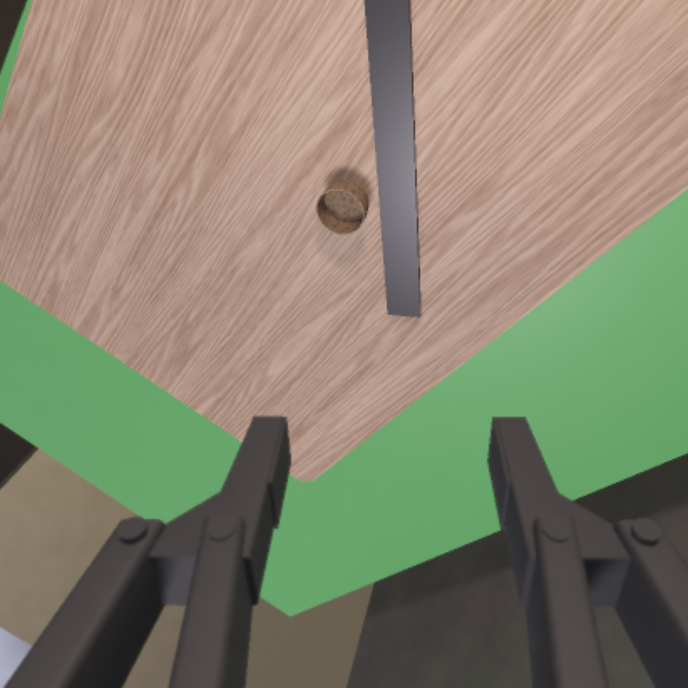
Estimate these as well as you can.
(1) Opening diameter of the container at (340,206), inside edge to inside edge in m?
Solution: 0.037
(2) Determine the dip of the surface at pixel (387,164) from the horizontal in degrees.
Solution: 0
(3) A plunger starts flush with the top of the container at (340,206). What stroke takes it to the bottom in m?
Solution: 0.016
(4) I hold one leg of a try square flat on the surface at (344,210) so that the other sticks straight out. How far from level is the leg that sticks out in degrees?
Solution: 89
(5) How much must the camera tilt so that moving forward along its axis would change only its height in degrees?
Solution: 43
